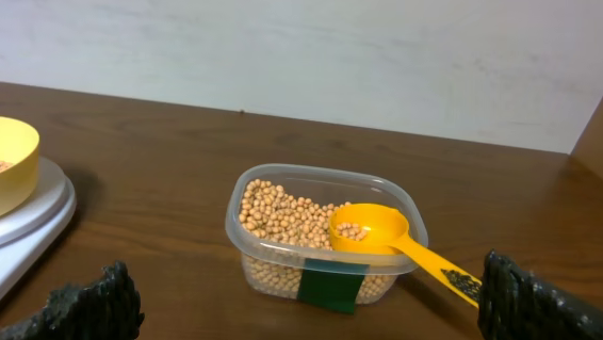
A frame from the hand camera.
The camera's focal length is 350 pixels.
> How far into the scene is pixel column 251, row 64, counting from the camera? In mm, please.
About 564 millimetres from the camera.
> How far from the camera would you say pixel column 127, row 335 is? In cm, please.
Approximately 9 centimetres.
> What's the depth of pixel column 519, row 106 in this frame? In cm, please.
That's 61 centimetres.
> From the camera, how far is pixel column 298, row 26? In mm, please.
535 millimetres, roughly.
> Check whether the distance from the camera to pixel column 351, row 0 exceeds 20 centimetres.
yes
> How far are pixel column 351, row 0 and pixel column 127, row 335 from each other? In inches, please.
Straight line: 21 inches.
